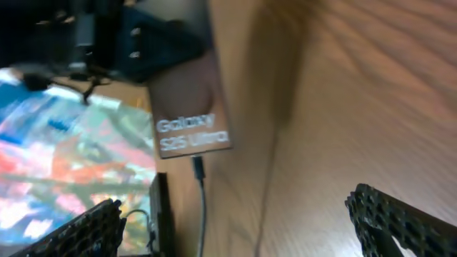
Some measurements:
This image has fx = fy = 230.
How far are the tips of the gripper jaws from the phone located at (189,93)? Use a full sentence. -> Measured at the fingertips, my distance to the phone located at (189,93) is 0.151 metres.
